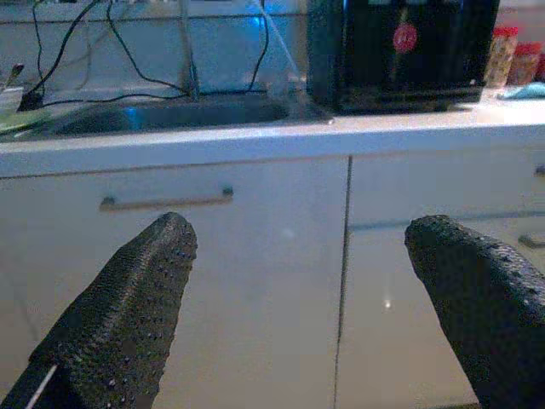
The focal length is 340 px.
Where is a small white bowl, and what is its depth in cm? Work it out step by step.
Position in the image: (12, 95)
Opposite edges: (11, 88), (11, 113)
Apparent size = 113 - 88 = 25 px
True size ~ 4.6 cm
Distance = focal length * true size / apparent size = 340 * 4.6 / 25 = 62.6 cm
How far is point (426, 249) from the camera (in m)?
0.093
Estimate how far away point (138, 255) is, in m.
0.076
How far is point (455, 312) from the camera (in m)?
0.078
